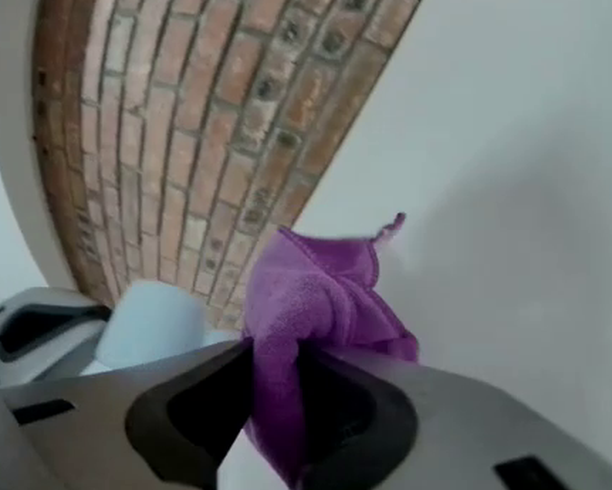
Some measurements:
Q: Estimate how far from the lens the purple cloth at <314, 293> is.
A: 10.2cm
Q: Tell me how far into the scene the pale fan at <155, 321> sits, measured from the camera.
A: 9.5cm
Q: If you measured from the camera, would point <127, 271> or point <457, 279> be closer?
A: point <457, 279>
